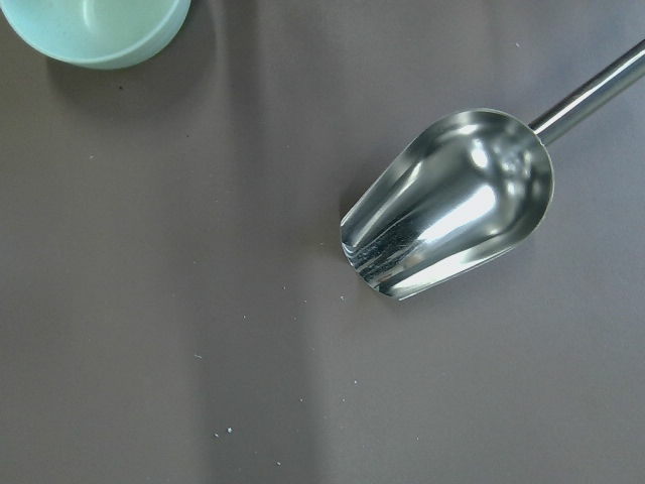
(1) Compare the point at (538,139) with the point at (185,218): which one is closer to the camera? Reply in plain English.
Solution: That's the point at (538,139).
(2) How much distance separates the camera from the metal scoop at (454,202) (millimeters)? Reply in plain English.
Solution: 321 mm from the camera.
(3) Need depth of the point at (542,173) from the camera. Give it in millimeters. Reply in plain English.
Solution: I'd say 297 mm.
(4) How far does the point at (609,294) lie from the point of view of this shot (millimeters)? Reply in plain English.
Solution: 334 mm or so.
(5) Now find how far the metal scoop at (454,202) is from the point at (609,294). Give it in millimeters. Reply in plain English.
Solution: roughly 133 mm
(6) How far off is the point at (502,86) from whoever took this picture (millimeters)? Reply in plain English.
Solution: I'd say 341 mm.
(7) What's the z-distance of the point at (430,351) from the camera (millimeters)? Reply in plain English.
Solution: Depth: 343 mm.
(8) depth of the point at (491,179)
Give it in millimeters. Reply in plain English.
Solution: It's 315 mm away.
